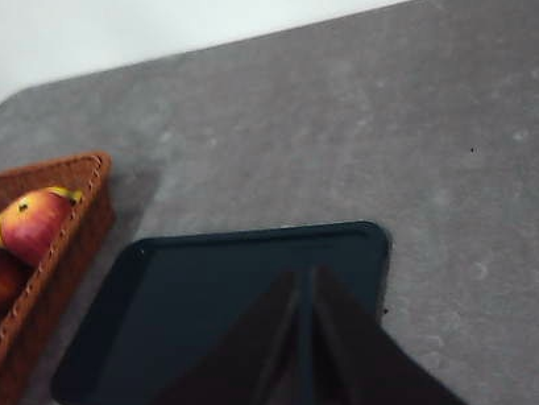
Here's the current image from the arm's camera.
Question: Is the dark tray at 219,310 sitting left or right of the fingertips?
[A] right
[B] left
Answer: [B]

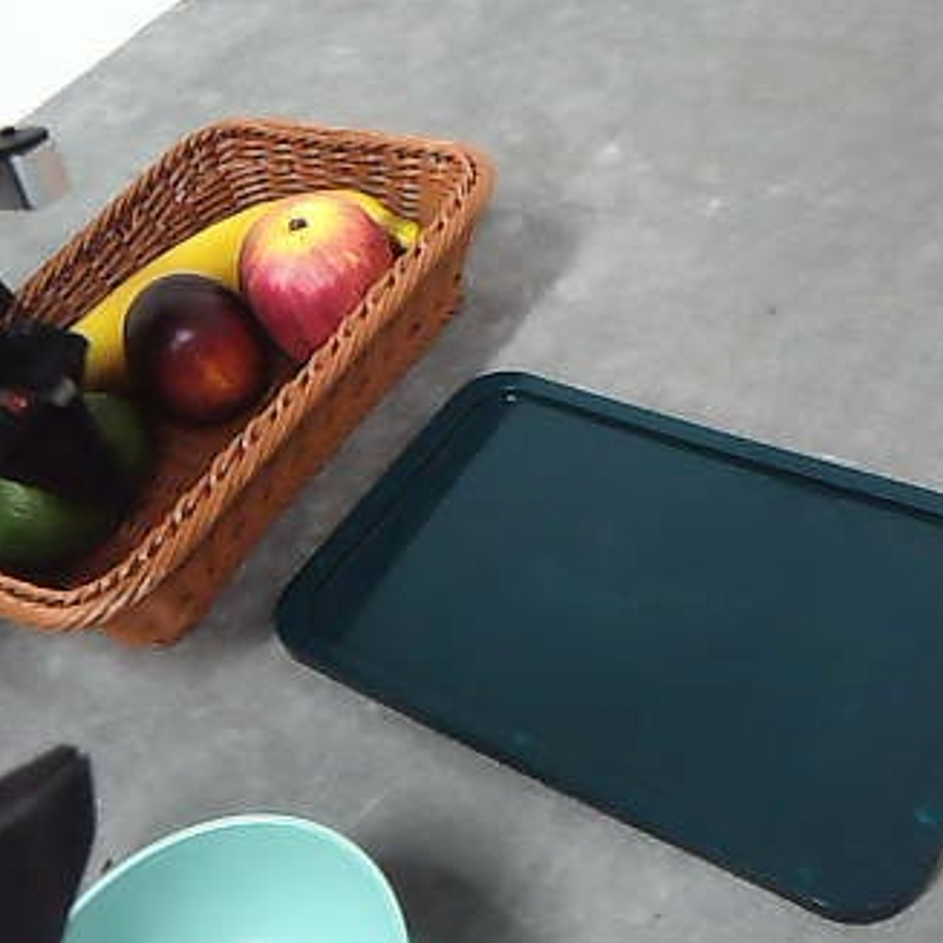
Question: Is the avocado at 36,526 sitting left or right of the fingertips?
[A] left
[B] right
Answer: [A]

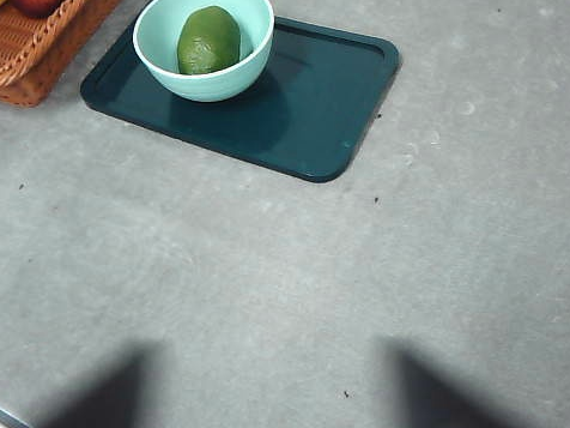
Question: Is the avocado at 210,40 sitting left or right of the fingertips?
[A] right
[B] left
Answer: [B]

